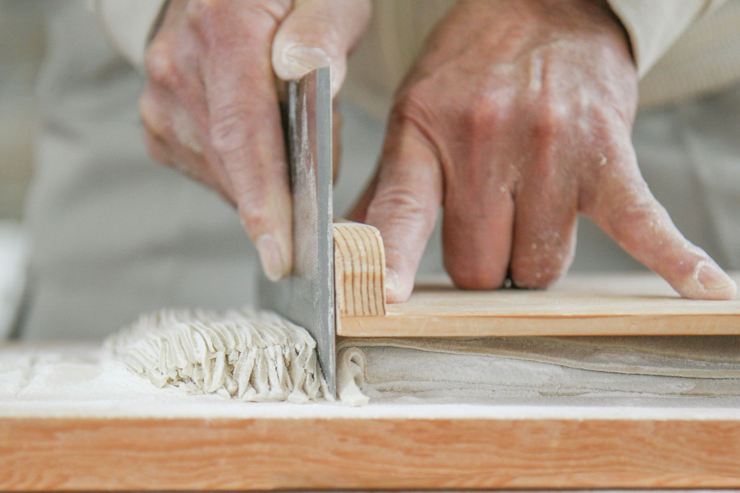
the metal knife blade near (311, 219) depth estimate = 35cm
